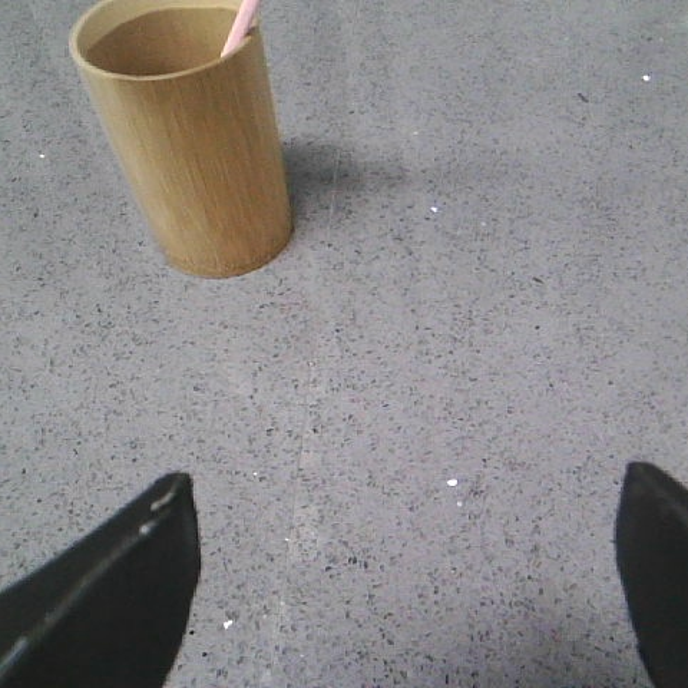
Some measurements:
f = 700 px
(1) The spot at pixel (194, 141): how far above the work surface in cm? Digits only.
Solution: 9.8
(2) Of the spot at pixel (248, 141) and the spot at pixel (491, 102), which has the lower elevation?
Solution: spot at pixel (491, 102)
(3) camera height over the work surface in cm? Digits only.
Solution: 30.5
